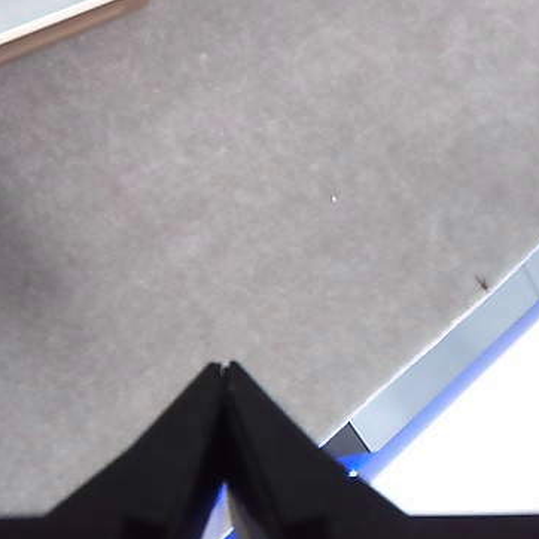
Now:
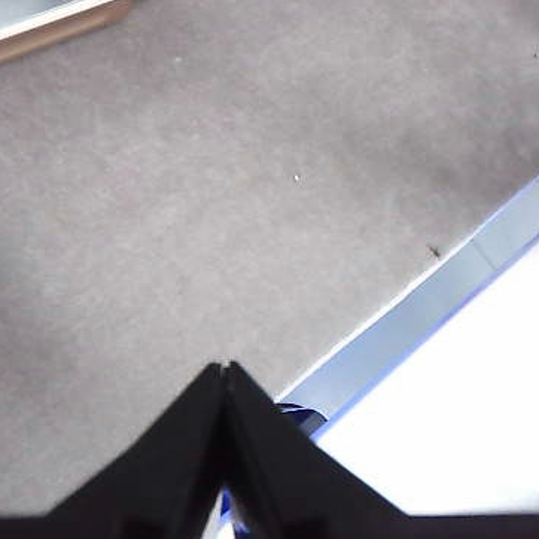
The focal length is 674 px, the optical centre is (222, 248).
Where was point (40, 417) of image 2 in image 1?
[45, 489]
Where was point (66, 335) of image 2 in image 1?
[74, 392]
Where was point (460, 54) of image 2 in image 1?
[519, 48]
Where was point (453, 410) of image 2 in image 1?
[494, 464]
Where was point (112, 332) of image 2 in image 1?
[126, 387]
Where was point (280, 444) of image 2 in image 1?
on the gripper
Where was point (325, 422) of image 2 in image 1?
hidden
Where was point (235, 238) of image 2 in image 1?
[265, 272]
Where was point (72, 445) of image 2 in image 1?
hidden
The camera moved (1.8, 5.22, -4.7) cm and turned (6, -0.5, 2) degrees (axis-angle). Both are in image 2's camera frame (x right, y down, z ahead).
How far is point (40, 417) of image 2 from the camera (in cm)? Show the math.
Same point in image 1: (45, 489)
Lens distortion: small
Without the rotation = (45, 489) rotated by (-6, 0.5, -2) degrees = (54, 578)
Shift in y = 578 - 417 = 161 px
Pixels from centre = 578 - 248 = 330 px
Depth = (focal length * move down - pixels from centre * move ahead) / shift = (674 * 5.22 - 330 * (-4.7)) / 161 = (3518.28 - (-1551)) / 161 = 5069.28 / 161 = 31.5 cm
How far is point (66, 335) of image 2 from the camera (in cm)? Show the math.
Same point in image 1: (74, 392)
Lens distortion: small
Without the rotation = (74, 392) rotated by (-6, 0.5, -2) degrees = (82, 473)
Shift in y = 473 - 335 = 138 px
Pixels from centre = 473 - 248 = 225 px
Depth = (focal length * move down - pixels from centre * move ahead) / shift = (674 * 5.22 - 225 * (-4.7)) / 138 = (3518.28 - (-1057.5)) / 138 = 4575.78 / 138 = 33.2 cm
